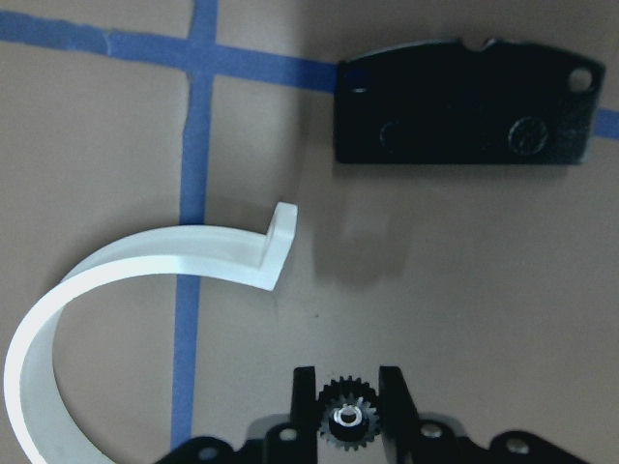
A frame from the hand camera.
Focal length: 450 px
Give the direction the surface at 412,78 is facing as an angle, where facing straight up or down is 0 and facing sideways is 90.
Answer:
2 degrees
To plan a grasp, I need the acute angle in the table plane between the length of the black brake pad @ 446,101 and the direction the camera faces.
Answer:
90 degrees
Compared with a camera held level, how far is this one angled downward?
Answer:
67 degrees
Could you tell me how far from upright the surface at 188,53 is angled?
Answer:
90 degrees
